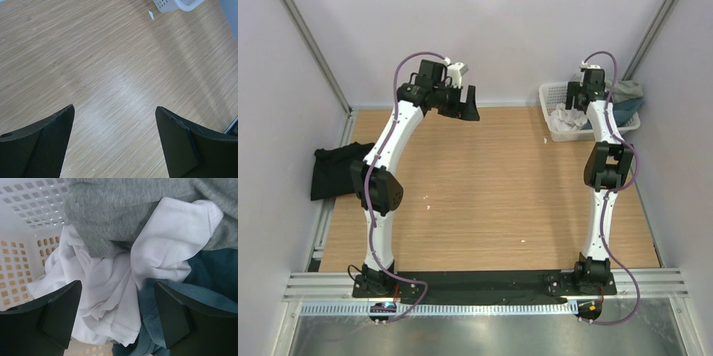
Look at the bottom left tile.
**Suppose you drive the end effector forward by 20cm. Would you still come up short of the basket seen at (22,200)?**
no

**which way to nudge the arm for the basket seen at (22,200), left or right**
left

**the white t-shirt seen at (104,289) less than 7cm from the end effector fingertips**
yes

